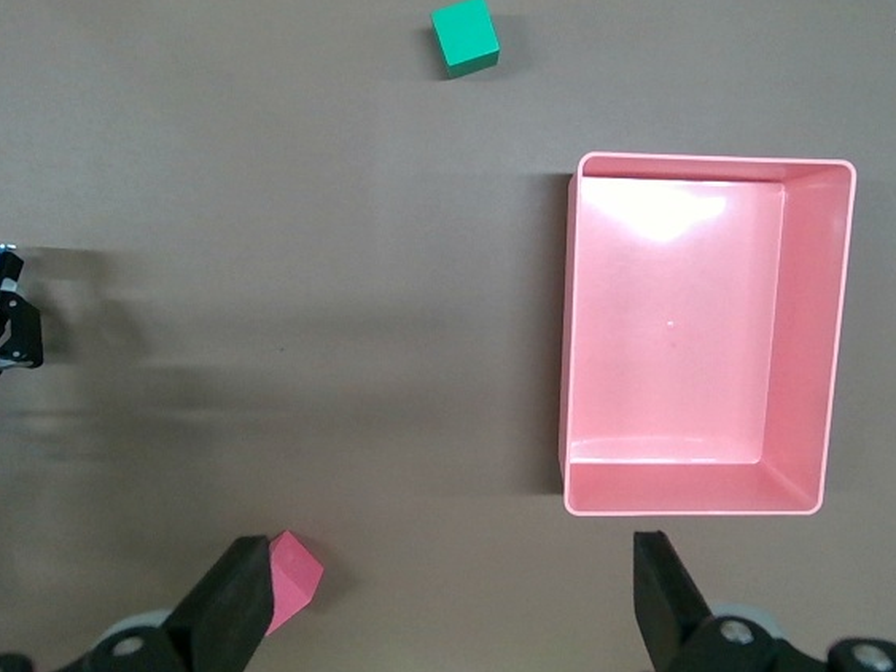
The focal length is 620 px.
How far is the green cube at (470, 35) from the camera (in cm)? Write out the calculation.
True size ~ 5.2 cm
Edges: (438, 46), (494, 28)
Size in the image = sqrt((494 - 438)**2 + (46 - 28)**2) = 59 px
Distance = focal length * true size / size in the image = 620 * 5.2 / 59 = 54.6 cm
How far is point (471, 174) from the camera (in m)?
0.605
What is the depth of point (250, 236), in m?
0.607
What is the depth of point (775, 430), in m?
0.633
